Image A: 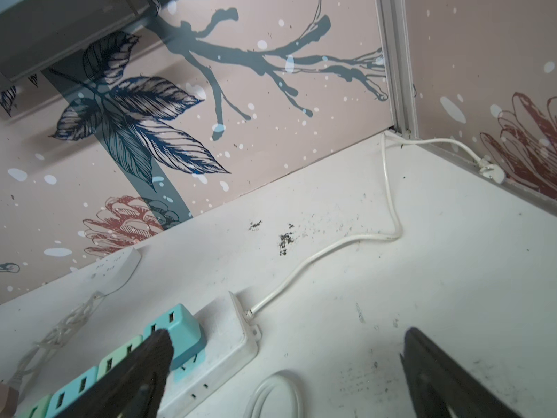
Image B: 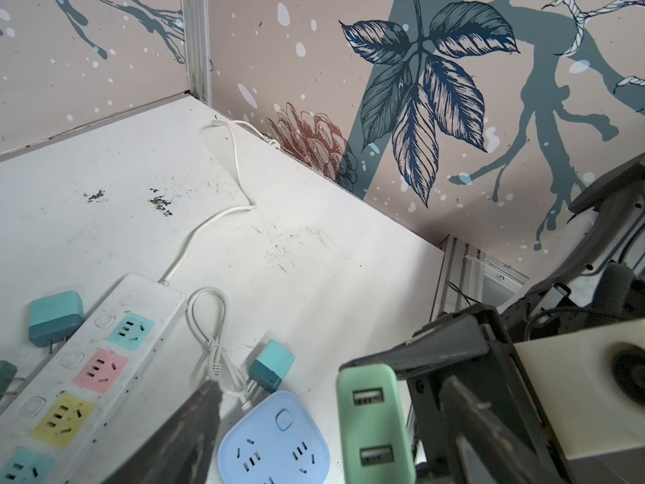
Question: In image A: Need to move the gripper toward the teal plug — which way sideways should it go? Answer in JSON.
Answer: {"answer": "left"}

